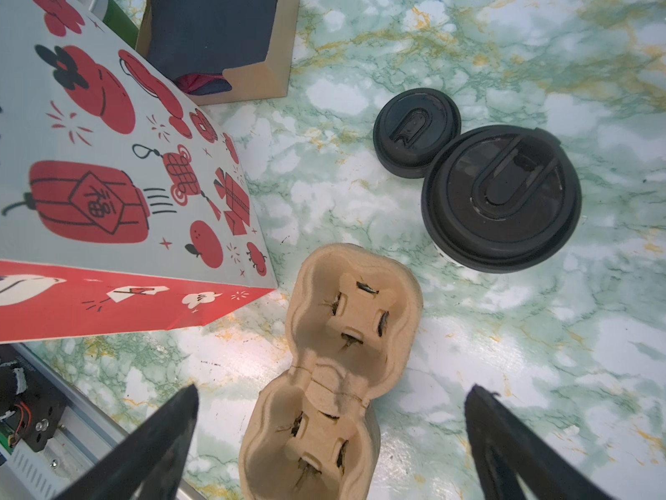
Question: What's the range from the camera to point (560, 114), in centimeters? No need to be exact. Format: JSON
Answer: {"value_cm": 28}

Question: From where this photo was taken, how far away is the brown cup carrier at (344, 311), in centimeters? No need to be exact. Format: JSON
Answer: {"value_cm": 27}

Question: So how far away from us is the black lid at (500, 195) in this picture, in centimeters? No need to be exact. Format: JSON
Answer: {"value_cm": 17}

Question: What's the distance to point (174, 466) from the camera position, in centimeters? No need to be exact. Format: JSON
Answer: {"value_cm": 8}

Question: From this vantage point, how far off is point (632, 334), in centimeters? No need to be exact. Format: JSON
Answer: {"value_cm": 24}

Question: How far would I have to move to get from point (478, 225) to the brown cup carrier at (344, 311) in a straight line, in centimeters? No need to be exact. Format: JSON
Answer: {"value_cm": 14}

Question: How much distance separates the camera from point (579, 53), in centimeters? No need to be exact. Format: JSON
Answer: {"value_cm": 29}

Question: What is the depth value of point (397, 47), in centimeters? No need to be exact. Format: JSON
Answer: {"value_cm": 34}

